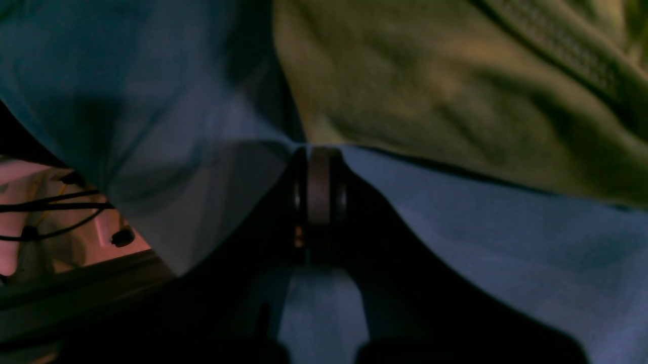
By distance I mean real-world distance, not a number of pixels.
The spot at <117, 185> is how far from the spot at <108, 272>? 116 millimeters
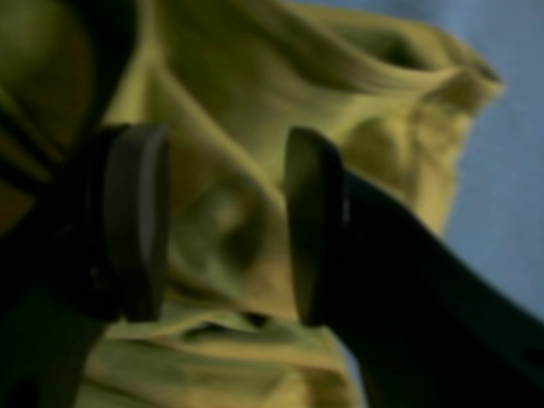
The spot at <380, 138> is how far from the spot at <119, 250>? 93 millimeters
